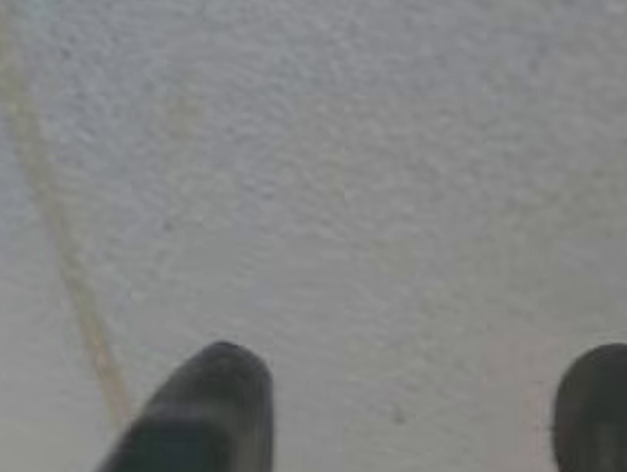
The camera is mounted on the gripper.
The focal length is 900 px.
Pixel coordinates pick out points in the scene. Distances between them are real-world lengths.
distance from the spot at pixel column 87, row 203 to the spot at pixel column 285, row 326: 0.061 m
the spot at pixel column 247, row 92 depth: 0.208 m
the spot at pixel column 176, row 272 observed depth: 0.238 m
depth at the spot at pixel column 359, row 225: 0.214 m
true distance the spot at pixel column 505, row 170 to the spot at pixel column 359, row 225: 0.038 m
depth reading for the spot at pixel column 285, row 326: 0.234 m
